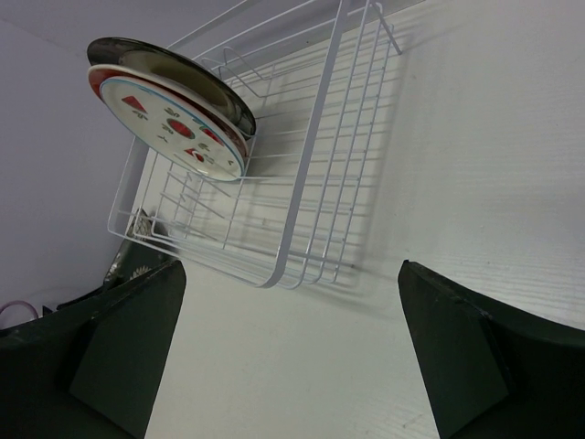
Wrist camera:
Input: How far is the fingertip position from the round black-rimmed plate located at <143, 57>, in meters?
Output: 0.338
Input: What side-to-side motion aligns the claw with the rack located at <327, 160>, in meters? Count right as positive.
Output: 0.042
